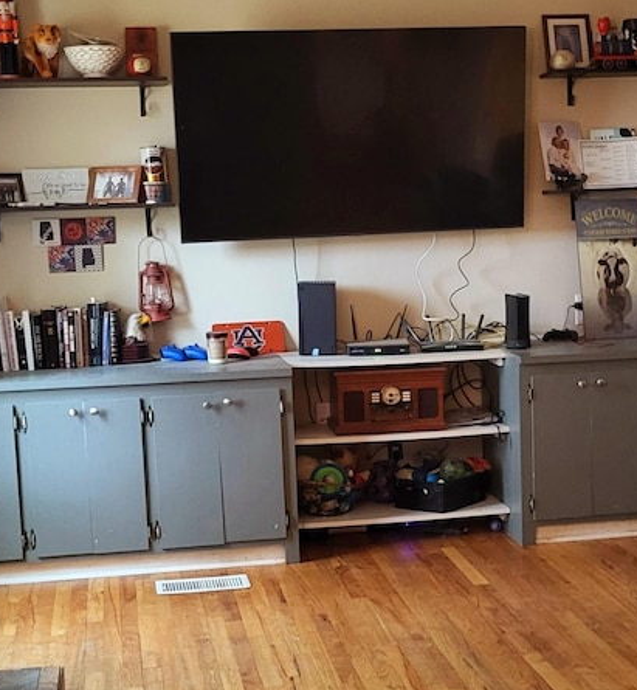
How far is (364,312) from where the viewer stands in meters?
4.78

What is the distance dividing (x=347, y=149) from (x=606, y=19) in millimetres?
1226

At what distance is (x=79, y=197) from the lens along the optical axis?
450cm

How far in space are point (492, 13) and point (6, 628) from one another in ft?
10.1

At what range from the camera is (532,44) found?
4.76 m

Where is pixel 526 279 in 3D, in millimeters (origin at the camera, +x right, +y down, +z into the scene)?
(898, -282, 4866)

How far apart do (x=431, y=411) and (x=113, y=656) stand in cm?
166

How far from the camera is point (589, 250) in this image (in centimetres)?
484

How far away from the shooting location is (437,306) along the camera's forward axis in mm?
4823

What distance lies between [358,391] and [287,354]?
34 cm

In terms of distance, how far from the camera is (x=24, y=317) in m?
4.38

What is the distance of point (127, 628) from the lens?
3.78 metres

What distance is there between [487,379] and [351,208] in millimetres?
949

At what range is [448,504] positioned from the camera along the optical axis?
455 cm

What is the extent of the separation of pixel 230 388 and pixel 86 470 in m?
0.61

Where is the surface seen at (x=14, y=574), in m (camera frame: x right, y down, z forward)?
(-1.14, 0.86, 4.26)

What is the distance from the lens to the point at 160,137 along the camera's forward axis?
4566 millimetres

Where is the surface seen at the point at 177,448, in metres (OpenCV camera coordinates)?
(-0.53, 0.39, 4.23)
